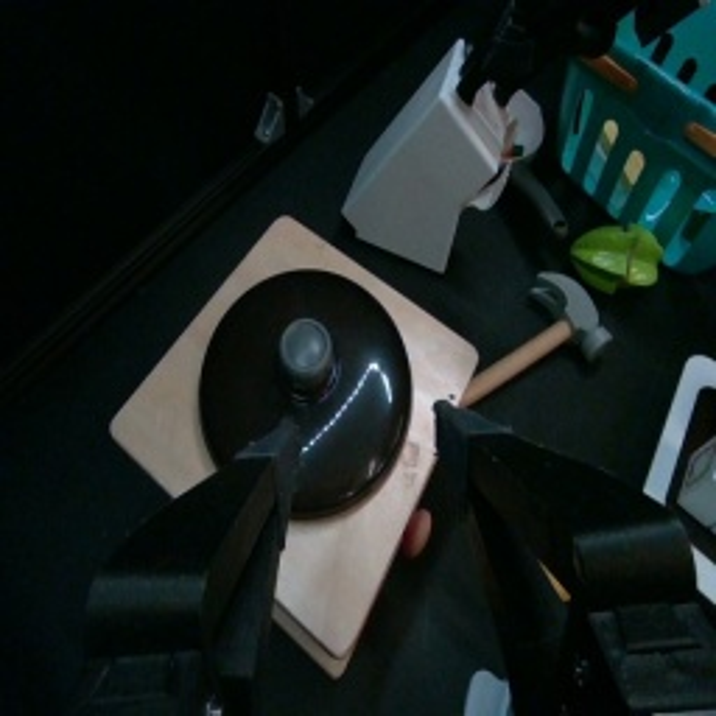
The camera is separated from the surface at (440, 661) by 293 millimetres.
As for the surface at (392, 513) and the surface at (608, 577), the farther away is the surface at (392, 513).
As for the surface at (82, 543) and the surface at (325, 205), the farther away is the surface at (325, 205).
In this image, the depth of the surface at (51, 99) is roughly 307 millimetres.
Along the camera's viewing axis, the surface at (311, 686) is 285 millimetres out.
